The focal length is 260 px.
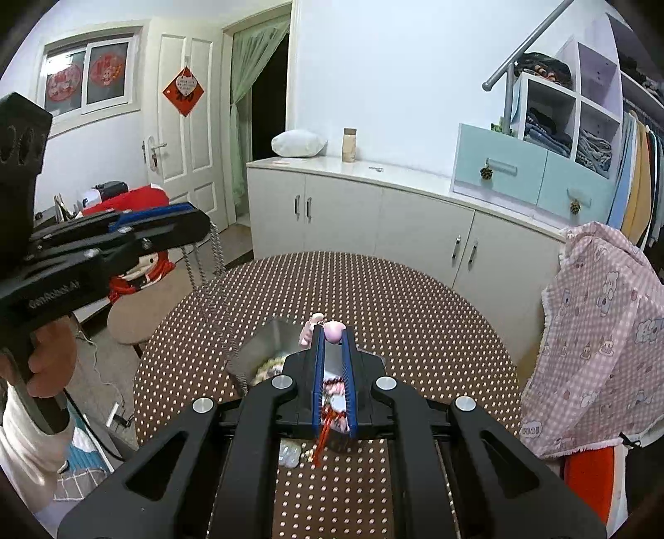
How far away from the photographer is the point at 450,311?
41.1 cm

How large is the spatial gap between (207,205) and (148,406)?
212.4 cm

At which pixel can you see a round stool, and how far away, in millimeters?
(137, 319), 704 millimeters

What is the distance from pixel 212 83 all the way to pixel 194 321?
2165 millimetres

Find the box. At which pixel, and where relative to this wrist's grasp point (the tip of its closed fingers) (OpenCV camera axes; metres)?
(270, 336), offset (-0.075, 0.043, 0.168)

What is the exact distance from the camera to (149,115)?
1.151 meters

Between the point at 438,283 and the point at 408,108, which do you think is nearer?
the point at 438,283

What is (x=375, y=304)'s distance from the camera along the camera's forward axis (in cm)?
42.3

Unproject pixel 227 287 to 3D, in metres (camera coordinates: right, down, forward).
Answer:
(-0.191, 0.032, 0.442)

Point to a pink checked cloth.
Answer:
[601, 324]

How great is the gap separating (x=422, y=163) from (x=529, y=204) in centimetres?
65.0

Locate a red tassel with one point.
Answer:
(324,431)

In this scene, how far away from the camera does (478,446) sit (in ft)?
0.154

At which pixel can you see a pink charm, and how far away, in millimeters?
(333,330), 122 millimeters

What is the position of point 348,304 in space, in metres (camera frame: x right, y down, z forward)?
(0.028, 0.056, 0.422)

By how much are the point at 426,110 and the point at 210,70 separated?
1741 mm

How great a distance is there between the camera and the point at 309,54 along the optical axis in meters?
1.201

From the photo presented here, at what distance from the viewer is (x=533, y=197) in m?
0.731

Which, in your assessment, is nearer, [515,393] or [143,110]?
[515,393]

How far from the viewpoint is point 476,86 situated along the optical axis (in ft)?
2.873

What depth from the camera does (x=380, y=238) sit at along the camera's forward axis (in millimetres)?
1062

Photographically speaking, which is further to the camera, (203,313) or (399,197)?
(399,197)
